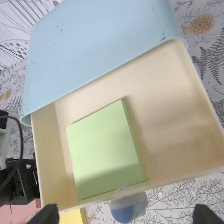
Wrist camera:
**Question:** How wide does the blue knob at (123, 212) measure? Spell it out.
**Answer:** Two centimetres.

